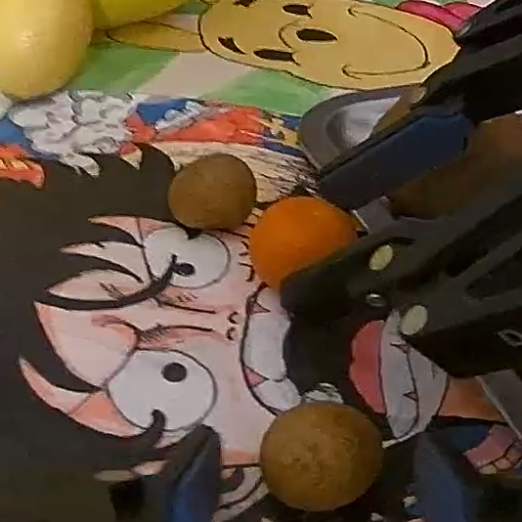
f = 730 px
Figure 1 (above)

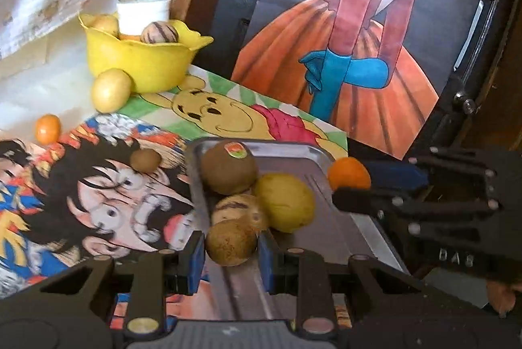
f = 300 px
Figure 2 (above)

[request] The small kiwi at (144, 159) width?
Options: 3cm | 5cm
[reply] 3cm
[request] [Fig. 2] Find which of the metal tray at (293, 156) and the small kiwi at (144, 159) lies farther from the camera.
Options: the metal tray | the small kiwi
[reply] the metal tray
